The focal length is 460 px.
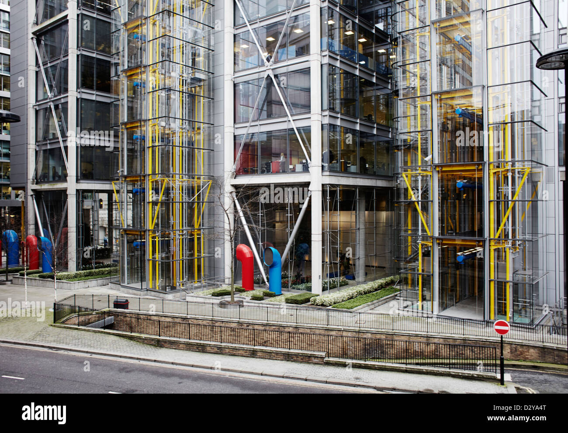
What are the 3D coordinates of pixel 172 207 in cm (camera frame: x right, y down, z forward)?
(-681, -55, 2831)

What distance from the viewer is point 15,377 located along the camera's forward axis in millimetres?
14594

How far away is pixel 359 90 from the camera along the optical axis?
28.7m

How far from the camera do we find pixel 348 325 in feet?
62.5

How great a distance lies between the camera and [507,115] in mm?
20031

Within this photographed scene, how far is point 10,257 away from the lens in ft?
123

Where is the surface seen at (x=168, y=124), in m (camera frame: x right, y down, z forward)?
(-7.00, -5.56, 28.22)

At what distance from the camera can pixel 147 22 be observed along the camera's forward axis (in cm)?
2888

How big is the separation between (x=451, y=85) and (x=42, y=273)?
30.3 m

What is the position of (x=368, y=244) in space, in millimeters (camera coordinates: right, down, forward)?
(5560, 1815, 30375)

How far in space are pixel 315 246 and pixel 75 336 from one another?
12.5 m

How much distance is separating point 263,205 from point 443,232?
35.6ft

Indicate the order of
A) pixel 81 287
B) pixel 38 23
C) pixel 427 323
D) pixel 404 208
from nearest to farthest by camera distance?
1. pixel 427 323
2. pixel 404 208
3. pixel 81 287
4. pixel 38 23

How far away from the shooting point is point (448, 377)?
14.8 meters

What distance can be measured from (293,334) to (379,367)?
416cm

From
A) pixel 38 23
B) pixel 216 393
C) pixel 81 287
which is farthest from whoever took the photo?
pixel 38 23

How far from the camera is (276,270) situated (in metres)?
25.6

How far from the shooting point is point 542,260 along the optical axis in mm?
22328

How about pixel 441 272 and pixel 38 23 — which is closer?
pixel 441 272

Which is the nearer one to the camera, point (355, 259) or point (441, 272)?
point (441, 272)

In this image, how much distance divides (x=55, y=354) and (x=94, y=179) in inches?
767

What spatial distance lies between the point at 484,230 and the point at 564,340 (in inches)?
214

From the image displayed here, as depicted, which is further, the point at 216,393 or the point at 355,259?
the point at 355,259
